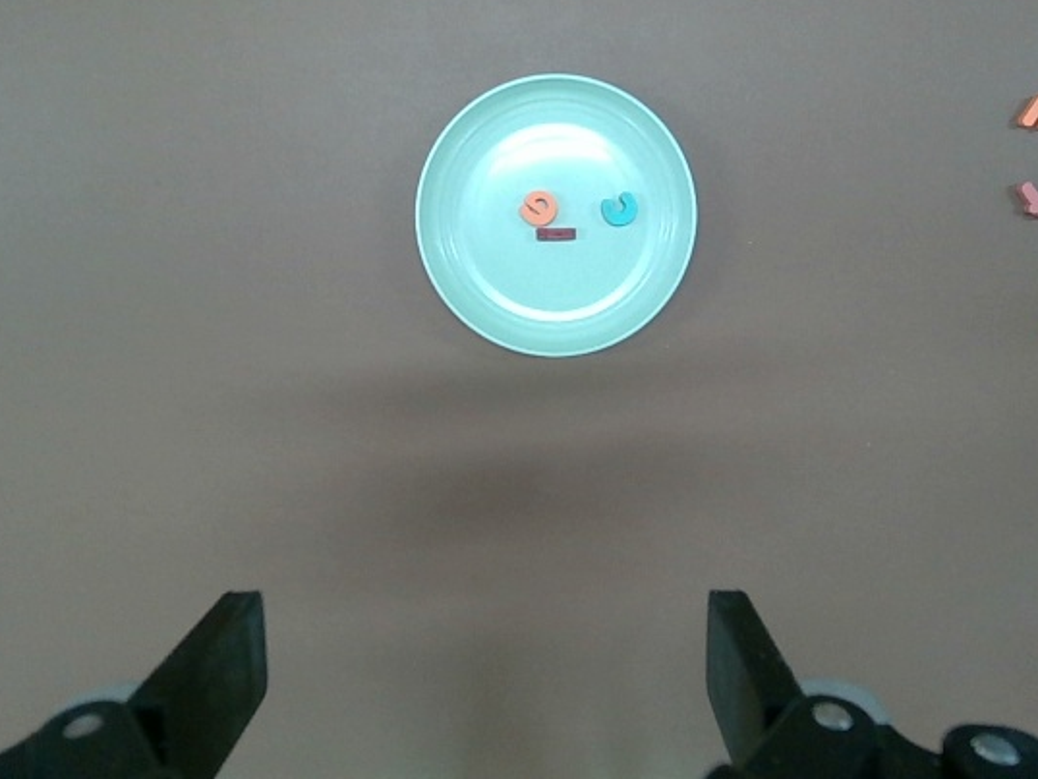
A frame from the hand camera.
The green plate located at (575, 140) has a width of 19.6 centimetres.
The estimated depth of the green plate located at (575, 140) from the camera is 53.4 centimetres.
